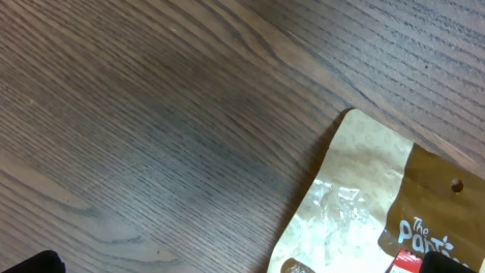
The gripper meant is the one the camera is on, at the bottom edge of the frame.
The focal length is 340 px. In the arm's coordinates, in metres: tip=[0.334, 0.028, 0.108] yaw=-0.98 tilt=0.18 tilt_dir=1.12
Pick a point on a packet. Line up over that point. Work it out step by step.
Packet: at (392, 201)
Going straight down, the gripper lands at: (252, 152)
Gap right in the picture ≈ 0.079 m
Gap up in the picture ≈ -0.020 m
Picture right, in the arm's axes = (cos(yaw), sin(yaw)) = (cos(-0.98), sin(-0.98)) = (0.557, -0.830)
Picture up, in the arm's axes = (-sin(yaw), cos(yaw)) = (0.830, 0.557)
Move = gap right × picture right + gap up × picture up = 0.079 × (0.557, -0.830) + (-0.020) × (0.830, 0.557) = (0.027, -0.077) m
Goal = tip + move = (0.334, 0.028) + (0.027, -0.077) = (0.361, -0.049) m
Length of the move = √(0.027² + (-0.077)²) = 0.082 m
Lined up before the move (within 0.02 m)? 0.082 ≥ 0.02, so no
